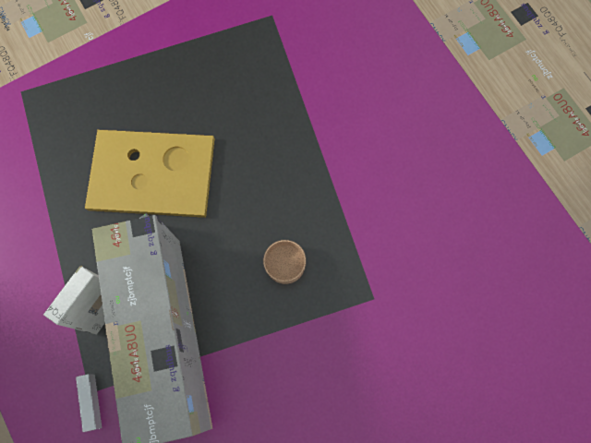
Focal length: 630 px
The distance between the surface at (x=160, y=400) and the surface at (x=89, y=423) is 15 cm.
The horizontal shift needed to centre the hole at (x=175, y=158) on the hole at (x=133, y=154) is 6 cm.
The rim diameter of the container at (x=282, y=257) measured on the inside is 5 cm.
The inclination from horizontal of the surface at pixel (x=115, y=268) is 0 degrees.
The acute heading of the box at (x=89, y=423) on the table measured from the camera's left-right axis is 77 degrees.
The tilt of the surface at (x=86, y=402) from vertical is 89 degrees.
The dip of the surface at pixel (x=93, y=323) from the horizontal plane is 90 degrees.
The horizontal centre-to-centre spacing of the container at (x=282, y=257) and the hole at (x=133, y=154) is 24 cm.
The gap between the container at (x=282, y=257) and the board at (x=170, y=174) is 9 cm.
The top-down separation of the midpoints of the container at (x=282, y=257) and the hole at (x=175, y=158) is 20 cm.
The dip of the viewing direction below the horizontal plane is 75 degrees.
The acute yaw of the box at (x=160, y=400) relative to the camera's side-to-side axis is 78 degrees.
